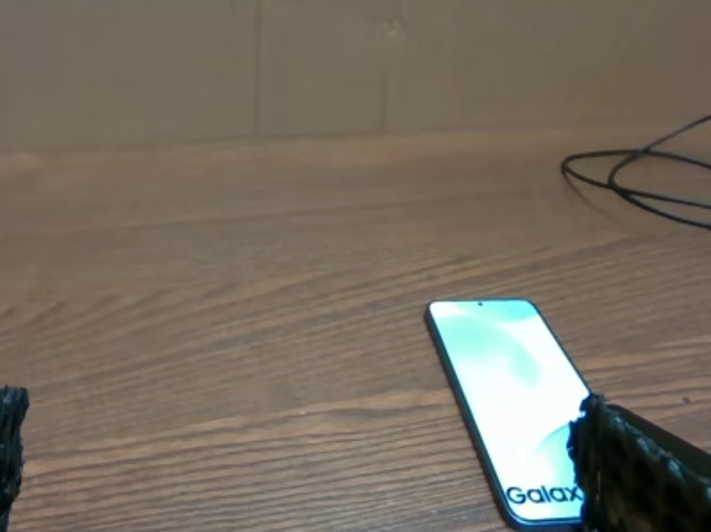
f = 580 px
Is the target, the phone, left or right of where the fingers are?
Pretty sure it's right.

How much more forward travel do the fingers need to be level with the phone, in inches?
7.0 inches forward.

